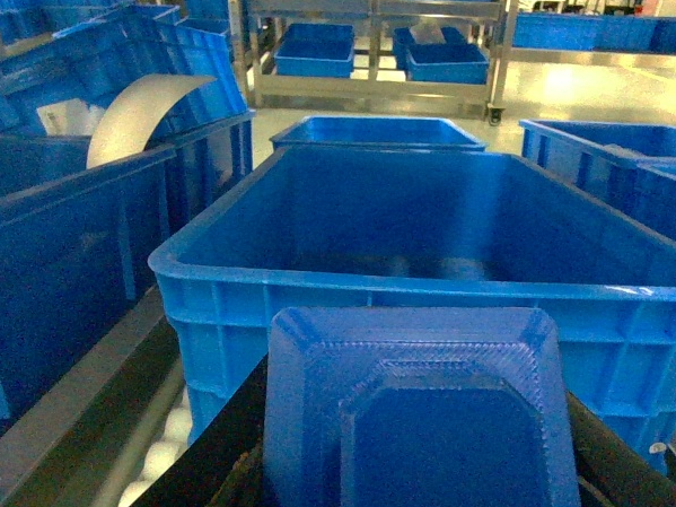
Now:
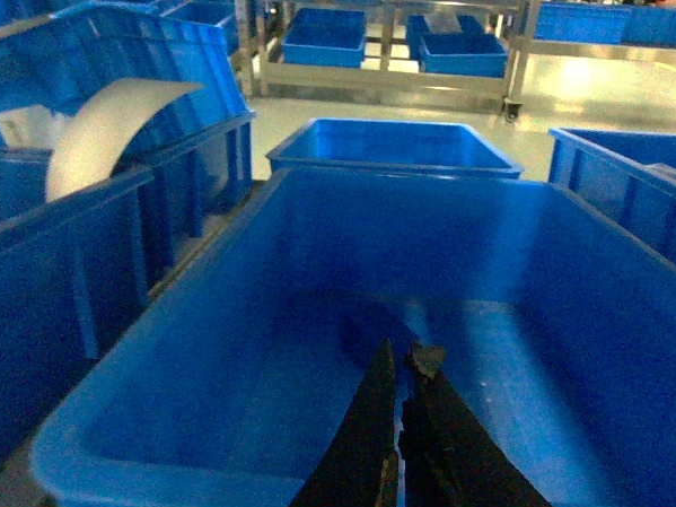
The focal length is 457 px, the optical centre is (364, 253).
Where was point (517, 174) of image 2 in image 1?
[482, 148]
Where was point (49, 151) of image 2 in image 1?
[86, 136]
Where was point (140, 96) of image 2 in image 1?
[166, 86]
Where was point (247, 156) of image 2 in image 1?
[248, 150]
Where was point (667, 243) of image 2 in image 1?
[611, 203]
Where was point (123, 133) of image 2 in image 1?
[153, 115]
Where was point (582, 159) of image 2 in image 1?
[546, 144]
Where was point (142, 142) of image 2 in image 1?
[164, 129]
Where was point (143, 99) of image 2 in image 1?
[169, 88]
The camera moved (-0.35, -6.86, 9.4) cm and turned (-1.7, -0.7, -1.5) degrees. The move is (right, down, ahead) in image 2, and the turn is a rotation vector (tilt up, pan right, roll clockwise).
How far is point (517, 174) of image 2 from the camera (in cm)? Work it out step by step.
In image 1: (482, 148)
Lens distortion: small
With the camera's turn undone = (482, 148) rotated by (1.7, 0.7, 1.5) degrees = (492, 136)
Parallax in y = 136 - 174 = -38 px
Pixels from centre = 136 - 253 = -117 px
Depth = (focal length * move down - pixels from centre * move ahead) / parallax = (457 * (-6.86) - (-117) * 9.4) / (-38) = (-3135.02 - (-1099.8)) / (-38) = -2035.22 / (-38) = 53.6 cm
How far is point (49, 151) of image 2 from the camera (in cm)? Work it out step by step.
In image 1: (86, 136)
Lens distortion: small
With the camera's turn undone = (86, 136) rotated by (1.7, 0.7, 1.5) degrees = (95, 115)
Parallax in x = 95 - 49 = 46 px
Pixels from centre = 95 - 364 = -269 px
Depth = (focal length * move right - pixels from centre * move ahead) / parallax = (457 * (-0.35) - (-269) * 9.4) / 46 = (-159.95 - (-2528.6)) / 46 = 2368.65 / 46 = 51.5 cm
